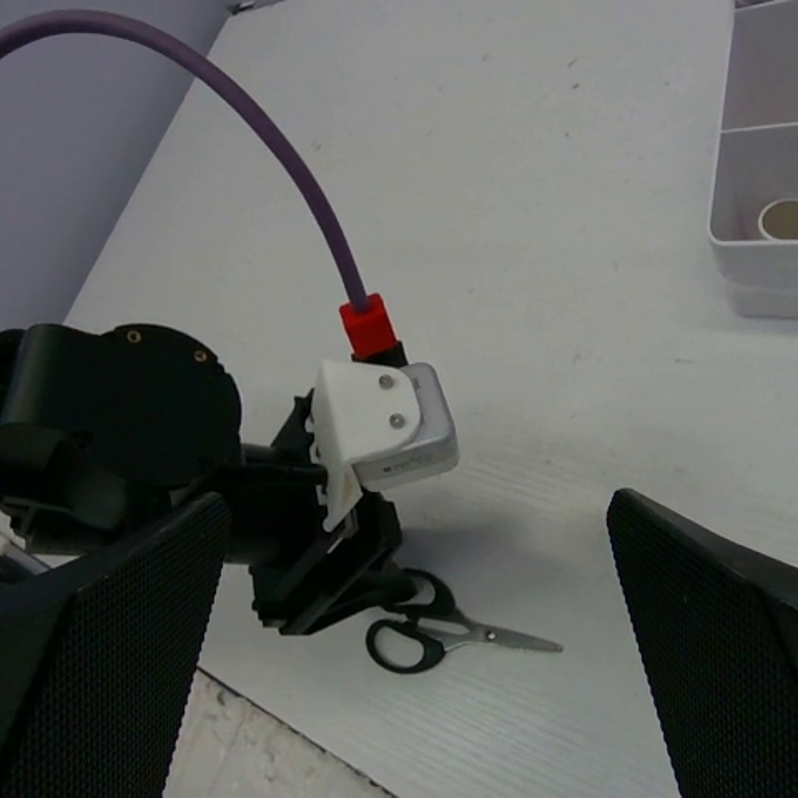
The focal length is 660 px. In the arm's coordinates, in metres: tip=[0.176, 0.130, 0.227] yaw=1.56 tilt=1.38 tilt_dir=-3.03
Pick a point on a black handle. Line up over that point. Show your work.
Black handle: at (434, 652)
Spot straight below the gripper: (655, 620)
Error right in the picture ≈ -0.122 m
Error up in the picture ≈ -0.008 m
Picture right, in the arm's axes = (cos(yaw), sin(yaw)) = (cos(1.56), sin(1.56)) = (0.011, 1.000)
Picture up, in the arm's axes = (-sin(yaw), cos(yaw)) = (-1.000, 0.011)
Move = error right × picture right + error up × picture up = -0.122 × (0.011, 1.000) + (-0.008) × (-1.000, 0.011) = (0.007, -0.122) m
Target = tip + move = (0.176, 0.130) + (0.007, -0.122) = (0.183, 0.008) m
Length of the move = √(0.007² + (-0.122)²) = 0.122 m
Lined up to begin with (within 0.02 m)? 0.122 ≥ 0.02, so no
